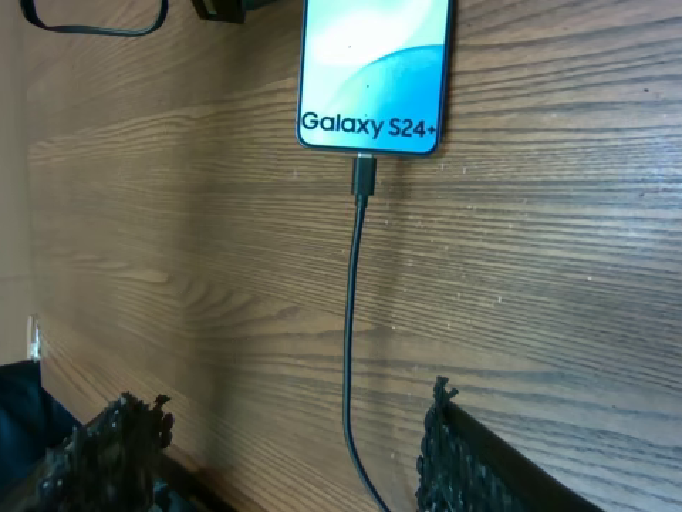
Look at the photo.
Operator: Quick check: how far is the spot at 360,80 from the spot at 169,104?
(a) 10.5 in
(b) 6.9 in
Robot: (a)
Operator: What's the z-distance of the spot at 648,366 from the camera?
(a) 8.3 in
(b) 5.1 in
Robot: (a)
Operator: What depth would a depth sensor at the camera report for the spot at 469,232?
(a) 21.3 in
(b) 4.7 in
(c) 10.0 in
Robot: (c)
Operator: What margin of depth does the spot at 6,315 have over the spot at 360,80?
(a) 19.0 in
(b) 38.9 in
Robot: (a)
